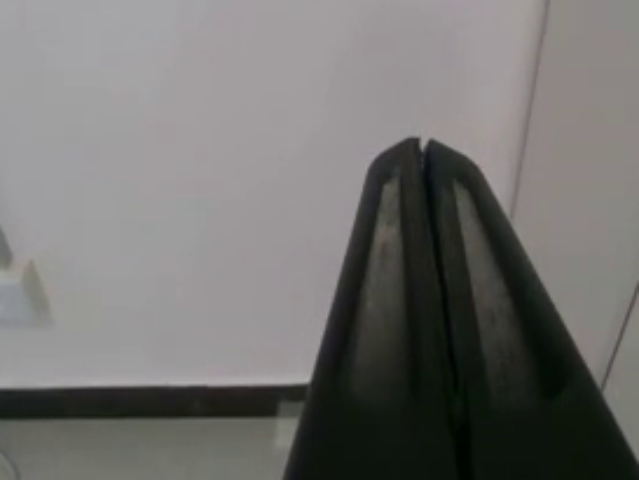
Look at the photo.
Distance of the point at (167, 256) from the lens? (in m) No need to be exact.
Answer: 0.72 metres
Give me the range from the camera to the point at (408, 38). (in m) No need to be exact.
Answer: 0.56 metres
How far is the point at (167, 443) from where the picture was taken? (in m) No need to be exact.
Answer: 0.87 metres
